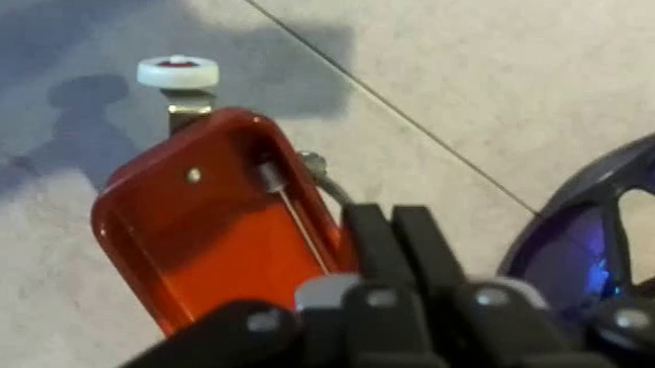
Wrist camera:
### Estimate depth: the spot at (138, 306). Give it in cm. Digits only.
31.2

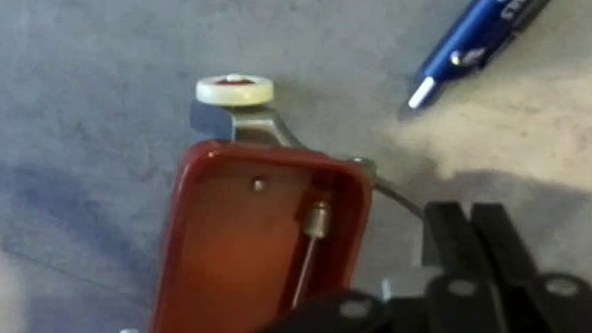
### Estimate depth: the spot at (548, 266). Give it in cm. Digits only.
21.4

